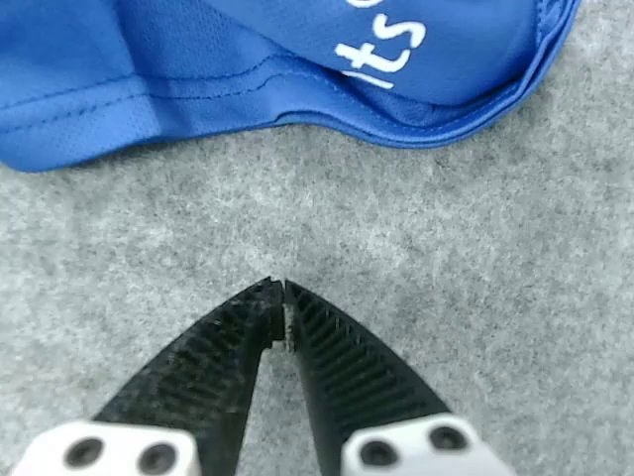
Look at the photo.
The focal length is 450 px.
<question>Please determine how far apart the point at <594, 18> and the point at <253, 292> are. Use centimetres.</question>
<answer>14.7</answer>
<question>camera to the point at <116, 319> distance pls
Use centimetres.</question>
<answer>13.0</answer>
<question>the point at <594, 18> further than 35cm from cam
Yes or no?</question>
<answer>No</answer>
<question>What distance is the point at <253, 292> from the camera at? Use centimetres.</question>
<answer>12.1</answer>
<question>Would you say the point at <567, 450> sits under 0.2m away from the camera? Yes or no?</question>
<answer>Yes</answer>
